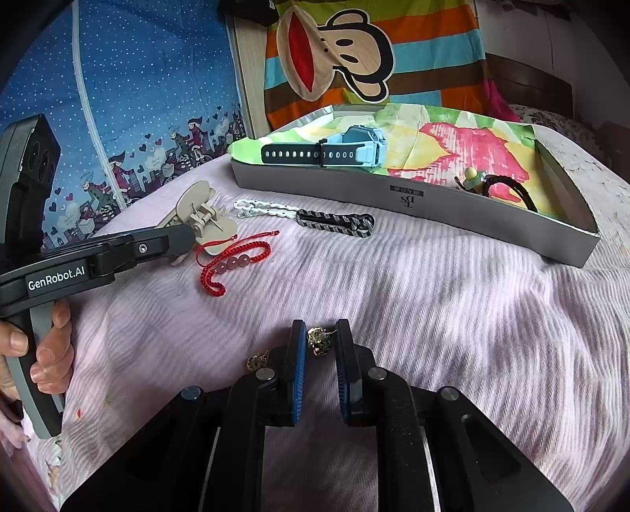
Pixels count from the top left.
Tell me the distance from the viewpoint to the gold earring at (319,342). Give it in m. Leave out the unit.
0.112
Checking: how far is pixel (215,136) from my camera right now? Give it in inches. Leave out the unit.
34.2
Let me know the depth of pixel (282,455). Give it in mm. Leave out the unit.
77
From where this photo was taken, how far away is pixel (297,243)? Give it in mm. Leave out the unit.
162
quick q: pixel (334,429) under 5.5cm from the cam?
no
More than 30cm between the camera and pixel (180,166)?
yes
